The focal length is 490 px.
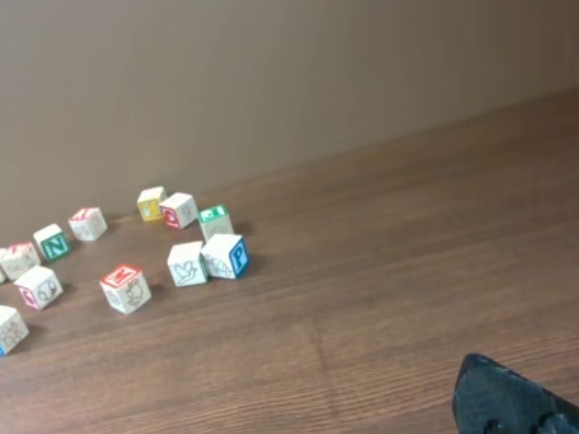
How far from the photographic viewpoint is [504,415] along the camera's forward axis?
8.6 centimetres

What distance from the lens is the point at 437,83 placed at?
25.02 inches

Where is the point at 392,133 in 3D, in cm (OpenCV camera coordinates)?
(13.0, -10.8, 65.4)

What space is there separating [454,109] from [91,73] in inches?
17.87

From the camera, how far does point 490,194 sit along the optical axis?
1.611 feet

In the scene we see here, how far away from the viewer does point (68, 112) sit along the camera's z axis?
1.807 ft

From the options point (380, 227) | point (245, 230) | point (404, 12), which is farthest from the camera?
point (404, 12)

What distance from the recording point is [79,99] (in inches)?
21.51

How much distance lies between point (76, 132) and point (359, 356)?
423 mm

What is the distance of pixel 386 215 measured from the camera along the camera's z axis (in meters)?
0.494

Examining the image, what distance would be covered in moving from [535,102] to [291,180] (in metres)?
0.327

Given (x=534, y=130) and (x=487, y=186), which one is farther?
(x=534, y=130)

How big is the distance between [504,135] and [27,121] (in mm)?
557

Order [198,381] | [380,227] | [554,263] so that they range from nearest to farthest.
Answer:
1. [198,381]
2. [554,263]
3. [380,227]

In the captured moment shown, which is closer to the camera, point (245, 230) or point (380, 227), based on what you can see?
point (380, 227)

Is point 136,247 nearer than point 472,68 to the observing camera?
Yes

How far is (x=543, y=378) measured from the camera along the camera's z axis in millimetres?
306

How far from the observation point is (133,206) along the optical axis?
2.046 ft

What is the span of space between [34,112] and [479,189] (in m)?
0.495

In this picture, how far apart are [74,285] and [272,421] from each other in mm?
287

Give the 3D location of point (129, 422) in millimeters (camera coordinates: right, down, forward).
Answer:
(-109, 140, 326)

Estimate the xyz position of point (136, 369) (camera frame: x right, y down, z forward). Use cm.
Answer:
(-11.8, 11.8, 36.9)

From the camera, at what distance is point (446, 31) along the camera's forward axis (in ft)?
1.990
